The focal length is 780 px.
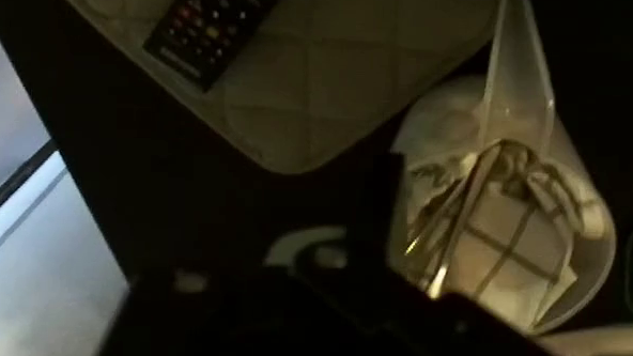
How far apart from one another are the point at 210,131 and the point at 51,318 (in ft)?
1.450

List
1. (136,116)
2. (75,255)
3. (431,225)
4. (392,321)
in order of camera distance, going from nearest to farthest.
(392,321) < (431,225) < (136,116) < (75,255)

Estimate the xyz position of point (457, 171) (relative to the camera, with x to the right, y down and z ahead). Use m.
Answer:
(0.071, -0.003, 0.394)

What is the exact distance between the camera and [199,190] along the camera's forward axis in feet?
1.851

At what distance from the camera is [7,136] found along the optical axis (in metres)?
1.379

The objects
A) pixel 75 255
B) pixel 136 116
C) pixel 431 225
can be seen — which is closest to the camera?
pixel 431 225

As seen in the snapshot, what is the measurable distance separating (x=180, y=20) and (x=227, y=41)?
0.040 m

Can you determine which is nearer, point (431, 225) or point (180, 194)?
point (431, 225)

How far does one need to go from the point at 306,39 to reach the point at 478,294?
0.591ft

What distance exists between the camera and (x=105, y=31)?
537mm

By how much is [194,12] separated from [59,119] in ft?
0.482

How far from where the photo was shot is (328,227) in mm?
568

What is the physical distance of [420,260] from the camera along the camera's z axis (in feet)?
1.488

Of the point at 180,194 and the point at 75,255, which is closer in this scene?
the point at 180,194

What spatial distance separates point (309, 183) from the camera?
545mm

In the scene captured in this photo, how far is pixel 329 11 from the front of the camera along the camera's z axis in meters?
0.478

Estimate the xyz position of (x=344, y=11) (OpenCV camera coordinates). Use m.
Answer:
(0.017, -0.101, 0.476)

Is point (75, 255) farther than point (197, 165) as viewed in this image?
Yes

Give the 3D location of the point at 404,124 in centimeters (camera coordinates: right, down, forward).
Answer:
(5.2, -3.2, 46.6)

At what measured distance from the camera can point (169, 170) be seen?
0.561 m

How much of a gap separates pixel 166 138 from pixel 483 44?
22.1cm

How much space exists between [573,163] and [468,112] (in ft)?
0.207

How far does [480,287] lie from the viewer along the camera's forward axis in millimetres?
438
